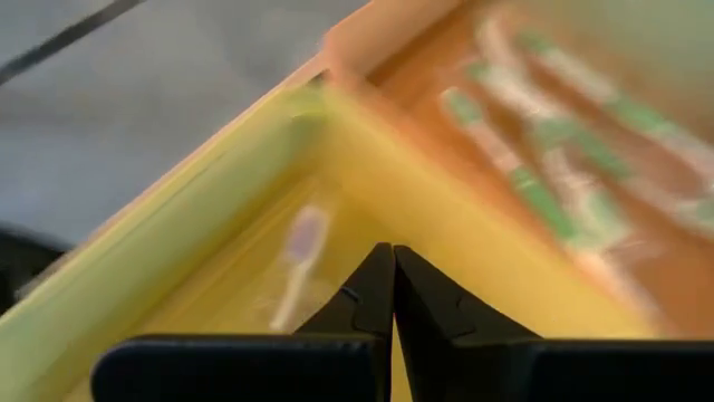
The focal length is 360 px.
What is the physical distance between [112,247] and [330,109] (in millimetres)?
111

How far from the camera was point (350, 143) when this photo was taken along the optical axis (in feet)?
0.572

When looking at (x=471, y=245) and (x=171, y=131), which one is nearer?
(x=471, y=245)

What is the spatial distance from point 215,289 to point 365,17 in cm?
16.3

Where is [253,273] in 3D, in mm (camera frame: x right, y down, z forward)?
(-54, 36, 186)

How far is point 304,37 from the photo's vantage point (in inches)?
47.60

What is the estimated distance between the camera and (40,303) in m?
0.140

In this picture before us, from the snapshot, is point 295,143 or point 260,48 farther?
point 260,48

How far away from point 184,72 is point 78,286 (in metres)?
1.160

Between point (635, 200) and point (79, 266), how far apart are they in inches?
11.46

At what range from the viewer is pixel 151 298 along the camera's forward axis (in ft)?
0.556

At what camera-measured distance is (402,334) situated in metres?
0.089

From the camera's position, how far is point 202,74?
112.9 cm

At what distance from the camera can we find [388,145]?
6.12 inches

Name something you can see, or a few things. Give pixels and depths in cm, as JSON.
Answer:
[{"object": "toothbrush", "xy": [298, 251], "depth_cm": 19.4}]

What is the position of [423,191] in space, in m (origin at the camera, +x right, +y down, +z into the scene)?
(0.029, -0.005, 0.162)

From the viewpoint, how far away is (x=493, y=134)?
0.738 feet

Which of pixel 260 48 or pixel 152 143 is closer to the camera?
pixel 152 143
